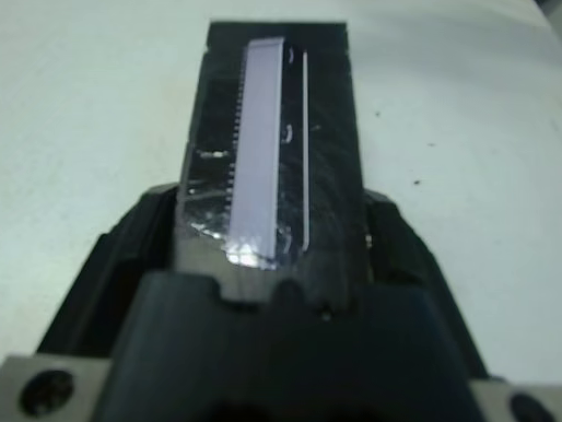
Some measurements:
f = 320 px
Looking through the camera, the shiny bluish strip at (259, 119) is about 4.3 in away.
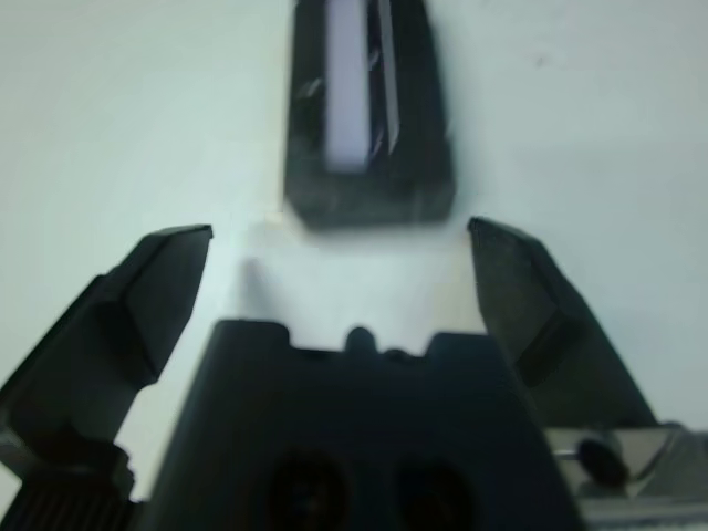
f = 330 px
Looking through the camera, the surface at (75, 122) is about 6.5 in away.
